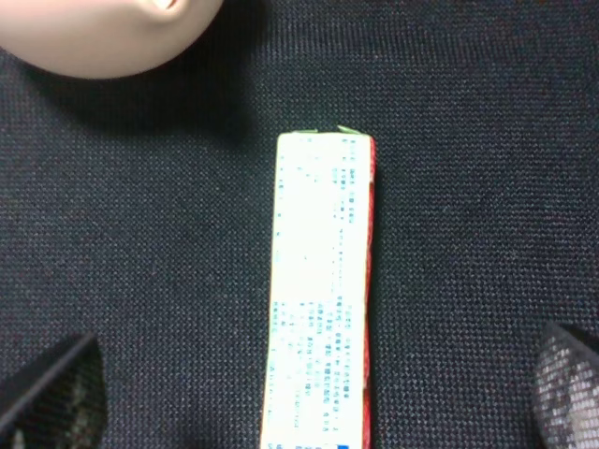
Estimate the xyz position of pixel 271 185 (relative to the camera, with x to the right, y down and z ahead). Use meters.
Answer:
(-0.008, -0.014, 0.182)

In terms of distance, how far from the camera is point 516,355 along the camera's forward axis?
0.17 metres

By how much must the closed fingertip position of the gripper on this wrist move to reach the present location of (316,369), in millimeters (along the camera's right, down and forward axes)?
(1, 8, 35)

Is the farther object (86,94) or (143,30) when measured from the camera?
(86,94)

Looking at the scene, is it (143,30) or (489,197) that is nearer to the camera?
(143,30)

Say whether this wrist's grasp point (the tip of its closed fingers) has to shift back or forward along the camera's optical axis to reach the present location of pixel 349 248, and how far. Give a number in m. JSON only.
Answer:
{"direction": "forward", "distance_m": 0.042}

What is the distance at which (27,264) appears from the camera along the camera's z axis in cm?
18.1

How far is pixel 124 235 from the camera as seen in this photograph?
0.18 m

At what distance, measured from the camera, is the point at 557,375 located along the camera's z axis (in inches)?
4.27

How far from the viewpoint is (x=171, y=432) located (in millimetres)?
168

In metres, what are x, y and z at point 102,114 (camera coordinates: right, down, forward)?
(-0.066, -0.038, 0.191)

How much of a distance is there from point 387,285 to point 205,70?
0.09 metres

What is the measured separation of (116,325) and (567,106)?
0.16m

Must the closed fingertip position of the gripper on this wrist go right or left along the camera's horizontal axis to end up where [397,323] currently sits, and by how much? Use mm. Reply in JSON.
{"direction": "right", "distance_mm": 25}

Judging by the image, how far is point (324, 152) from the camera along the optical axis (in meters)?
0.17

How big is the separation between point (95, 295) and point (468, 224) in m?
0.12

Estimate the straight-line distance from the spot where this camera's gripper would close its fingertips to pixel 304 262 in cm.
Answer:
4.7

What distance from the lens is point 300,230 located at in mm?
163

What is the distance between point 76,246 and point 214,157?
53 mm

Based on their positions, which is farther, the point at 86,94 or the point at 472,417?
the point at 86,94

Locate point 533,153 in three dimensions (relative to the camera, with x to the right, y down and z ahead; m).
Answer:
(0.075, -0.024, 0.180)

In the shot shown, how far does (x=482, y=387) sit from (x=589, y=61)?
0.11 m

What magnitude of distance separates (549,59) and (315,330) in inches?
4.64

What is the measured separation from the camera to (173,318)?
0.17 m

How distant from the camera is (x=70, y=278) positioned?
0.18 meters
